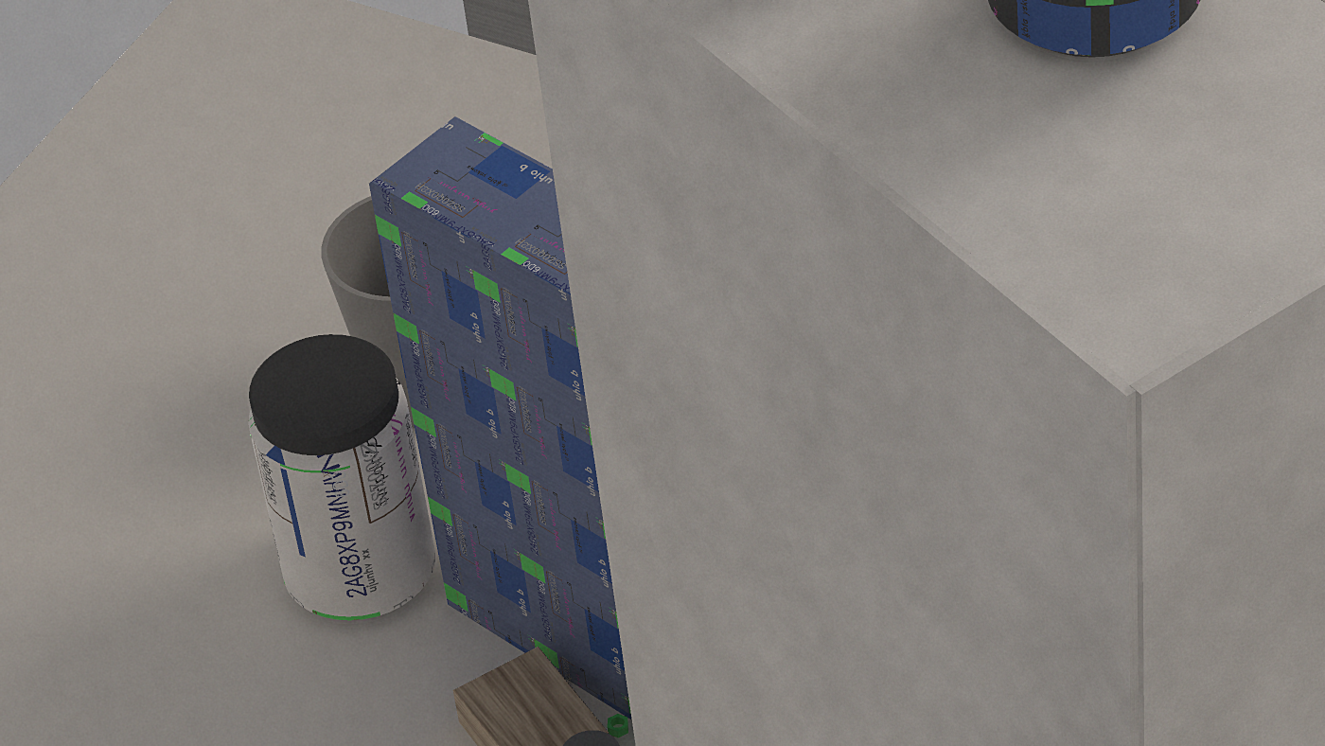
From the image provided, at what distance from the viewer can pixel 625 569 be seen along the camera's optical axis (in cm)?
167.4

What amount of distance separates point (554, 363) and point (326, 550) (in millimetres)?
224

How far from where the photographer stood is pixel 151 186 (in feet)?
7.305

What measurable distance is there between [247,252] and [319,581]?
0.283 meters

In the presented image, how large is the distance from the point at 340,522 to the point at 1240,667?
668mm

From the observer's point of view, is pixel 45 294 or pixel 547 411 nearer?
pixel 547 411

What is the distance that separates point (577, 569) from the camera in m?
1.869

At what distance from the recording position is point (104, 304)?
2162 millimetres

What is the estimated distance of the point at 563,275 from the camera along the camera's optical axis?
173.5cm

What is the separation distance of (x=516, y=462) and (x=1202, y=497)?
61.3cm

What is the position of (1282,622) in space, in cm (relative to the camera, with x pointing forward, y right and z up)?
(135.6, 20.8, -8.3)

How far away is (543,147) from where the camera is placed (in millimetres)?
2221

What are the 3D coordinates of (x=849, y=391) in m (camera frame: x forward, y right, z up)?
(1.401, 0.065, -0.006)

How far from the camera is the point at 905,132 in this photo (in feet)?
4.354

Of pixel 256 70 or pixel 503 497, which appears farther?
pixel 256 70

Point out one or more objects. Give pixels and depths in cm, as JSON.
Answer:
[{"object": "jar", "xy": [341, 477], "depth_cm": 190.6}]

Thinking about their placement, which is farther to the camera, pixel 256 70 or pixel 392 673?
pixel 256 70

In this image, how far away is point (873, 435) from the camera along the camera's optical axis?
4.600 feet
